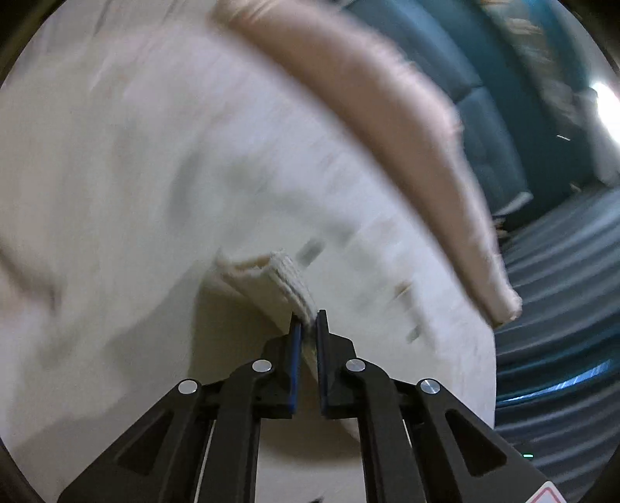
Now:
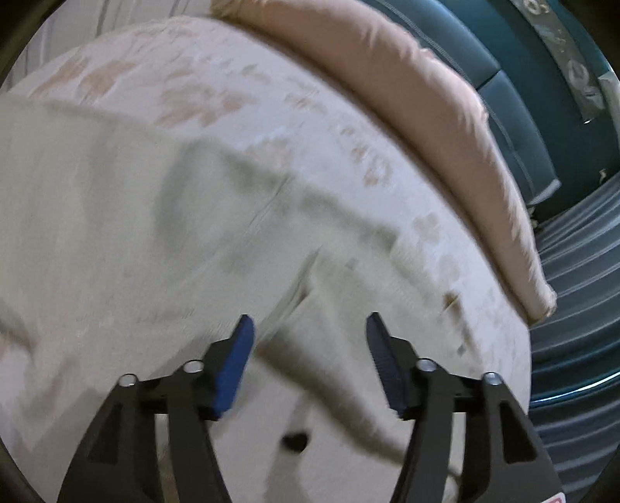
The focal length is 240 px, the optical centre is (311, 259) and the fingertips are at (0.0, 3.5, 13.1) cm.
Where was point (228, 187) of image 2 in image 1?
[218, 182]
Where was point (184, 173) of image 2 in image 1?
[183, 170]
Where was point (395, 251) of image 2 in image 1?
[352, 243]
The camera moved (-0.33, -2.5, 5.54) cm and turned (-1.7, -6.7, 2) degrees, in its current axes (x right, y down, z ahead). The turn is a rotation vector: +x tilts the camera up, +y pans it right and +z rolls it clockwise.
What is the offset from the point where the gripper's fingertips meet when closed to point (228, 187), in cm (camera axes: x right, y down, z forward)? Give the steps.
Match in image 1: (218, 182)
Lens distortion: too large to triangulate
Depth by eye ≈ 17.6 cm
Right of the camera ≈ -6.5 cm
Down from the camera ≈ -5.7 cm
From the fingertips = (right, down, depth) - fingertips = (-6.5, -5.7, 17.6) - (0.0, 3.5, 13.1) = (-6.5, -9.2, 4.5) cm
Between the fingers? no
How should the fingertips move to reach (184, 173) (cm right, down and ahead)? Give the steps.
Match in image 1: (183, 170)
Lens distortion: too large to triangulate
Depth by eye ≈ 15.6 cm
Right of the camera ≈ -9.7 cm
Down from the camera ≈ -6.6 cm
From the fingertips = (right, down, depth) - fingertips = (-9.7, -6.6, 15.6) - (0.0, 3.5, 13.1) = (-9.7, -10.1, 2.5) cm
Between the fingers? no
